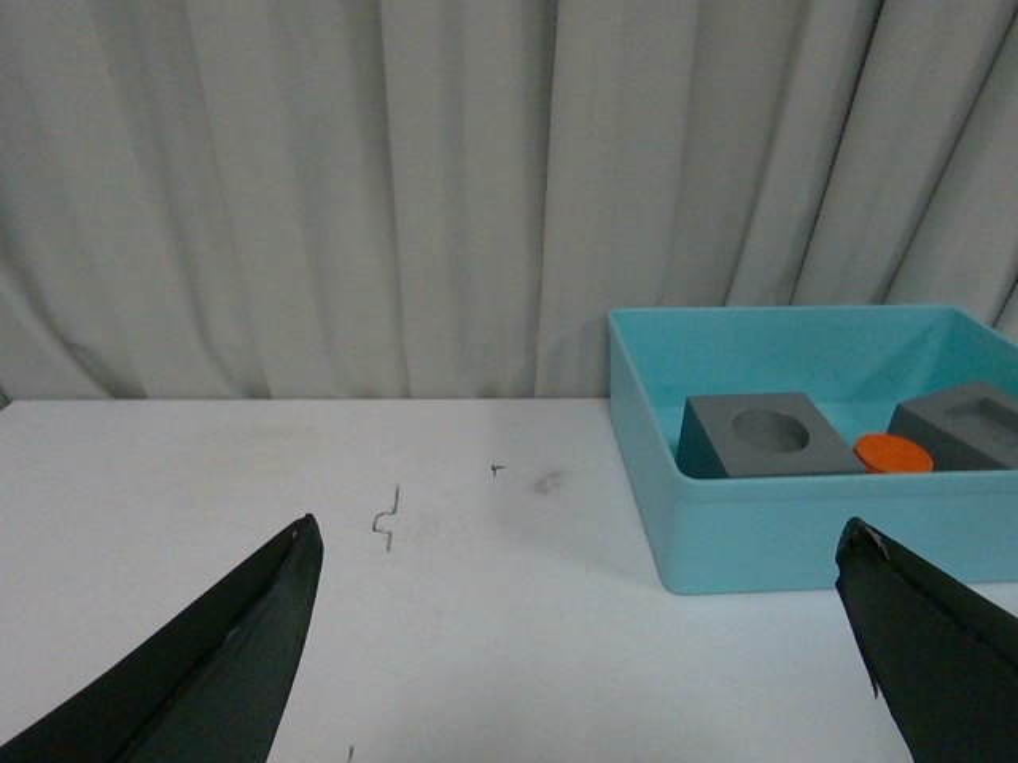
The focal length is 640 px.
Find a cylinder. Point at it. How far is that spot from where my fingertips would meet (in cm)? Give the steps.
Where the fingertips would meet: at (563, 524), depth ≈ 10.2 cm
Cylinder: at (891, 455), depth ≈ 40.9 cm
Ahead = object depth - fingertip depth = 40.9 - 10.2 = 30.7 cm
Right of the fingertips ≈ 24.0 cm
Down from the fingertips ≈ 2.1 cm
Total distance = √(ahead² + right² + down²) = √(30.7² + 24.0² + 2.1²) = 39.0 cm
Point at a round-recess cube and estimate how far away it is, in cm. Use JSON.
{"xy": [772, 437], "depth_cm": 43.5}
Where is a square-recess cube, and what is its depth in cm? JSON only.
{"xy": [963, 426], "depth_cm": 44.0}
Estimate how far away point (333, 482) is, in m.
0.518
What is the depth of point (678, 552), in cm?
39.3
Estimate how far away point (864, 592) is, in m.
0.093
